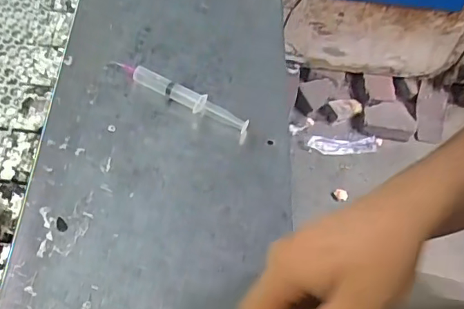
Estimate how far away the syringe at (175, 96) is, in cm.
50.6
